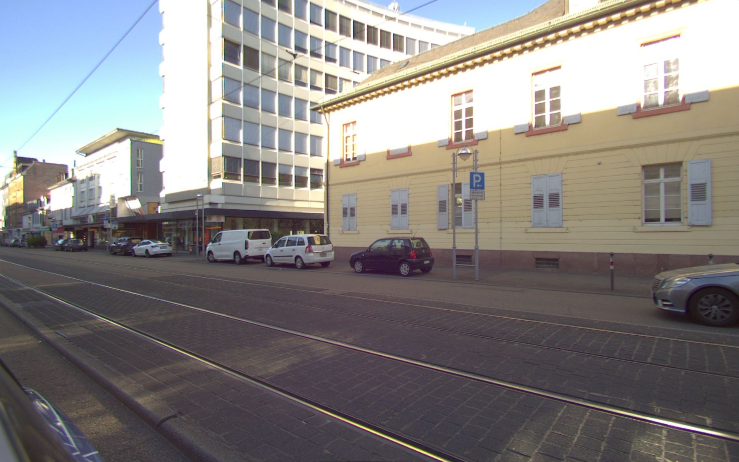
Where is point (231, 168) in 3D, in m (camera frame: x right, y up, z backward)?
(-11.15, 4.99, -32.27)

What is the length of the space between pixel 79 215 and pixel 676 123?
226 feet

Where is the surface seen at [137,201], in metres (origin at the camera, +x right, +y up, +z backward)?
(-26.69, 3.27, -45.21)

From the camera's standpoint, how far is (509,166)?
624 inches

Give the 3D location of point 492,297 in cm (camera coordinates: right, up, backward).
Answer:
(331, -168, -985)

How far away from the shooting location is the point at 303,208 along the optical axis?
37281 mm

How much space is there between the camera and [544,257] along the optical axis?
587 inches

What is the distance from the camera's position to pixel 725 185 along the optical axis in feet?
38.1

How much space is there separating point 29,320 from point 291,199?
1176 inches

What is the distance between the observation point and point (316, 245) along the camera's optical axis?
18345mm

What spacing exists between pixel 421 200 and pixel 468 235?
9.66 ft

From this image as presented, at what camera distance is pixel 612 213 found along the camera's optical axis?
1350cm

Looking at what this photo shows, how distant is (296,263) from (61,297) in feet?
31.8

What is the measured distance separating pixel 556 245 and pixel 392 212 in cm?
795

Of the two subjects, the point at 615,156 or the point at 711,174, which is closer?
the point at 711,174

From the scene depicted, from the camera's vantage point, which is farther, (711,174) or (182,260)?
(182,260)

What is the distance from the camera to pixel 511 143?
15.8 metres

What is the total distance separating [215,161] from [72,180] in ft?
137

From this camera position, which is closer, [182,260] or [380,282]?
[380,282]

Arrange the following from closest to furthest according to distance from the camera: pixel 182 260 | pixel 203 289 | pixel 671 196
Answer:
pixel 203 289
pixel 671 196
pixel 182 260

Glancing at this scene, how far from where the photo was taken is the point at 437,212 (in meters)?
17.9

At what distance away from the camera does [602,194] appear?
44.9 feet

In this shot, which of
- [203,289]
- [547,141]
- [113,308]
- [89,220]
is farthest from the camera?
[89,220]
